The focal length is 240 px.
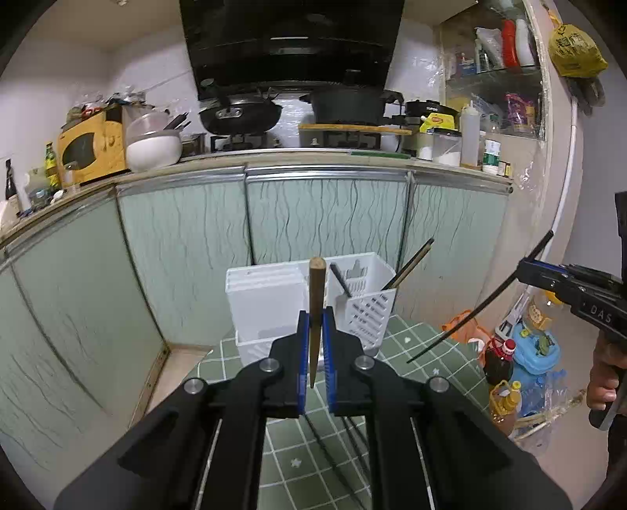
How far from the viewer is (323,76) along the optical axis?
33.93 inches

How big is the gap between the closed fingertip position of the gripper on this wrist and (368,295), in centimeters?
21.3

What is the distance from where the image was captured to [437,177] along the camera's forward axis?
60.0cm

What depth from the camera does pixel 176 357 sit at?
87.6 centimetres

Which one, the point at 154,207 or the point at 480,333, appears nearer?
the point at 154,207

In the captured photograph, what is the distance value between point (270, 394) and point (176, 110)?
53.80 inches

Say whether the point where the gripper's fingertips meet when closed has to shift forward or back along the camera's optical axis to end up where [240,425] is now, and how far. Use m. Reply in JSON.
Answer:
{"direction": "back", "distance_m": 0.079}

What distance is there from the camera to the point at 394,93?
2.214 feet

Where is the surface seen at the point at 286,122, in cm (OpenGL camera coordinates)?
(-12.9, 66.3, -102.0)

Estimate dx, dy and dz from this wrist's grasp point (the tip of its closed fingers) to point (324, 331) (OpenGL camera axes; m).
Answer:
(0.005, 0.004, 0.030)

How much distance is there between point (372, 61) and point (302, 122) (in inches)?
17.92

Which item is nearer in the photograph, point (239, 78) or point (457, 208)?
point (457, 208)

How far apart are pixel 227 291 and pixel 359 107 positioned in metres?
0.75

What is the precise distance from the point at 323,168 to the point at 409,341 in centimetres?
46.3

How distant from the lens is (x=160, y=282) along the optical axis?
0.71 m

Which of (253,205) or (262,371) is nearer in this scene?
(262,371)

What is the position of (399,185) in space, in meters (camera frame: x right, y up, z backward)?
(0.241, 0.209, -0.619)

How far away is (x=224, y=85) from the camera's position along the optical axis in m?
0.85

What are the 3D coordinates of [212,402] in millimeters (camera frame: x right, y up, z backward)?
(-33, -46, -64)

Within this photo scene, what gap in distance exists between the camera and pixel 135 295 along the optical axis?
0.69 m

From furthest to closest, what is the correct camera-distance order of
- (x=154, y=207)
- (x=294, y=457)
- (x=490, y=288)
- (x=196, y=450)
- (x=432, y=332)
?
(x=490, y=288) → (x=154, y=207) → (x=432, y=332) → (x=294, y=457) → (x=196, y=450)

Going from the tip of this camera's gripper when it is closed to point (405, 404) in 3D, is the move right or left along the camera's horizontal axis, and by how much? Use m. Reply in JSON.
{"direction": "right", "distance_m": 0.027}

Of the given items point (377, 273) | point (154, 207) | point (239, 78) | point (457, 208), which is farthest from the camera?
point (239, 78)

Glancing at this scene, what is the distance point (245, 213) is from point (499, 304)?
961 millimetres

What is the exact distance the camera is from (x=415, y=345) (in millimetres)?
443

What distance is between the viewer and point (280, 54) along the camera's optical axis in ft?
2.44

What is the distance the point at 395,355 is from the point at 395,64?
1.29 metres
